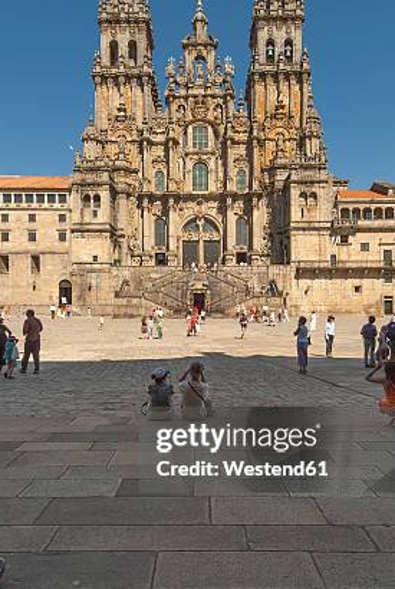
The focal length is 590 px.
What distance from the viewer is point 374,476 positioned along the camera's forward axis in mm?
6431

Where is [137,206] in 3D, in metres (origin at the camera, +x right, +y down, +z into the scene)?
(-6.66, -9.77, 65.81)

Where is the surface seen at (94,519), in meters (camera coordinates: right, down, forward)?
(-0.91, 1.99, 5.23)

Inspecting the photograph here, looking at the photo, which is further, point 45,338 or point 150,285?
point 150,285

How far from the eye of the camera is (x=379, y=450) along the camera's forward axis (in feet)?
25.0

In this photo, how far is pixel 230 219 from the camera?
6483cm

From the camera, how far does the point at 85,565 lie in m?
4.30

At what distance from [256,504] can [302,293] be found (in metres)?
52.1

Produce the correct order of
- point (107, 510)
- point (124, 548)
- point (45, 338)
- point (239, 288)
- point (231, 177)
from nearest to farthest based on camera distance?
point (124, 548) → point (107, 510) → point (45, 338) → point (239, 288) → point (231, 177)

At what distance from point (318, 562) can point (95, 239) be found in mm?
57310

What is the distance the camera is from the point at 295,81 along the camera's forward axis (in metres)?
66.0

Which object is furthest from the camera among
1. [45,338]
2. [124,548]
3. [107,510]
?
[45,338]

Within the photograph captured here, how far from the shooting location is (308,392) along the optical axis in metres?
12.8

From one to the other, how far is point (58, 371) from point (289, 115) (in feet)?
179

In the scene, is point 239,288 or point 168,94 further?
point 168,94

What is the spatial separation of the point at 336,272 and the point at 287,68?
24279 millimetres

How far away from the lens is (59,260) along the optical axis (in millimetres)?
62068

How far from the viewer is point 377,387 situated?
13441mm

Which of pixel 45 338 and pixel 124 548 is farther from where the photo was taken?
pixel 45 338

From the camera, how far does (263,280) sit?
5604 centimetres

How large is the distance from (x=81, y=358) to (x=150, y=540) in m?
17.1

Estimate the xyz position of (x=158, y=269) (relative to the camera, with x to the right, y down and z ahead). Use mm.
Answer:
(-3796, -2472, 58254)

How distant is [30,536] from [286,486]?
2641mm
